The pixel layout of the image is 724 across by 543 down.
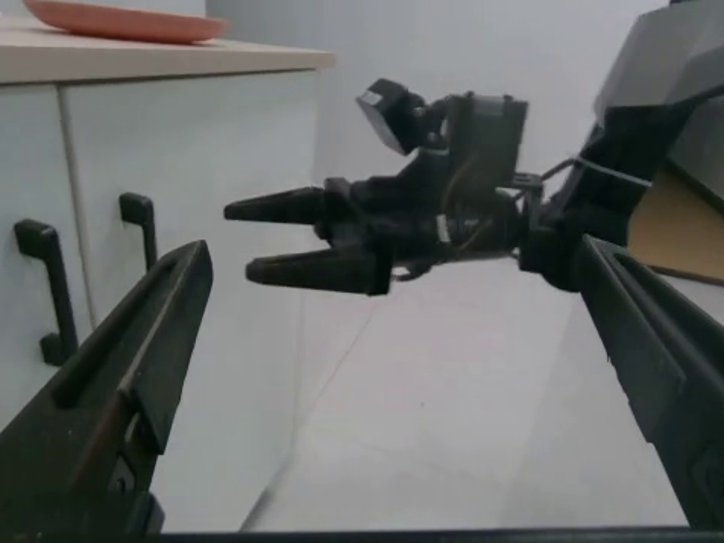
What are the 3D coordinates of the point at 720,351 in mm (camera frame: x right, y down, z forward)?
(63, 14, 87)

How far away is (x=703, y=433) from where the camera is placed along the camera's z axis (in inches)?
3.09

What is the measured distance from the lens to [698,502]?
0.266ft

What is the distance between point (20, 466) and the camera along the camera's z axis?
0.217ft

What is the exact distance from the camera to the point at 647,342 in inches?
3.63

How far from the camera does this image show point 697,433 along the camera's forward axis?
80mm

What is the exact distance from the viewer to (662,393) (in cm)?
8.7

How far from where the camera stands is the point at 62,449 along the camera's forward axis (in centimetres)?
6.9

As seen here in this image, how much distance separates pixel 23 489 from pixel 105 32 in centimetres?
40.6

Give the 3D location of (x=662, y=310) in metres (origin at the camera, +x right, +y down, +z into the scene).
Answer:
(0.059, 0.008, 0.097)

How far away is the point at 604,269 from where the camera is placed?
110 mm

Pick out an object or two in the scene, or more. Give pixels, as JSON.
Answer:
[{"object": "pink plate", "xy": [117, 18]}]
